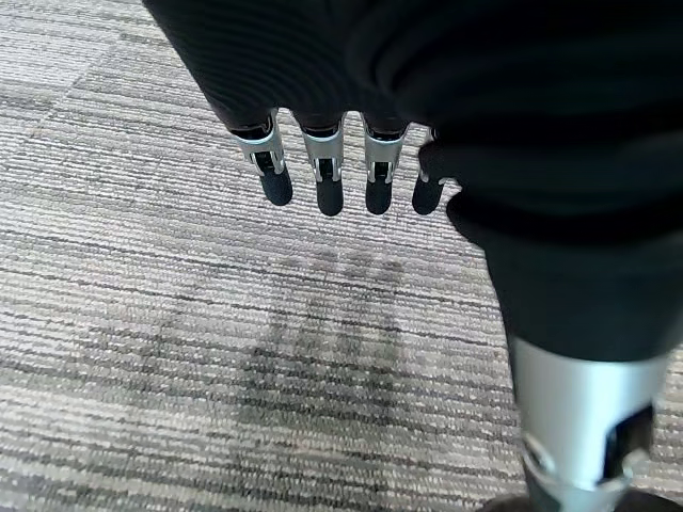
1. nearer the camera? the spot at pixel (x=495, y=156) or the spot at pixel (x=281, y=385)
The spot at pixel (x=495, y=156) is nearer the lens.
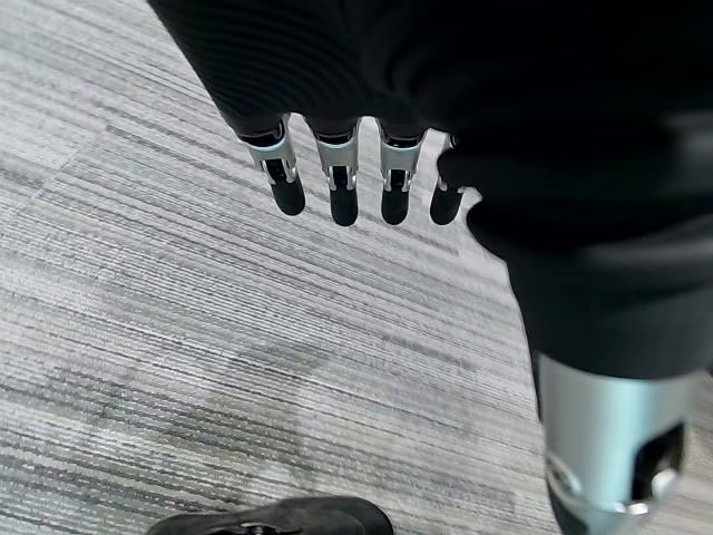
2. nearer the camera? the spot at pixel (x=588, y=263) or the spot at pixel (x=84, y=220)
The spot at pixel (x=588, y=263) is nearer the lens.
